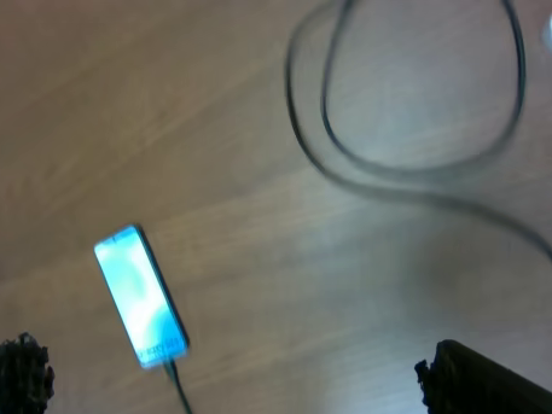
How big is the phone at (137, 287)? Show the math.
True size: about 16.4 cm
Edge pixels: (115, 234), (167, 360)
Size in the image = sqrt((167 - 115)^2 + (360 - 234)^2) = 136 px
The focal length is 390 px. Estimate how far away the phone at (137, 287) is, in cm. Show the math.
Depth = focal length * true size / size in the image = 390 * 16.4 / 136 = 47.0 cm
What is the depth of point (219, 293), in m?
0.437
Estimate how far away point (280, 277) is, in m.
0.409
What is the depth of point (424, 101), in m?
0.349
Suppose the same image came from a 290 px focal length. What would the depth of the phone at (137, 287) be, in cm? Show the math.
Depth = focal length * true size / size in the image = 290 * 16.4 / 136 = 35.0 cm
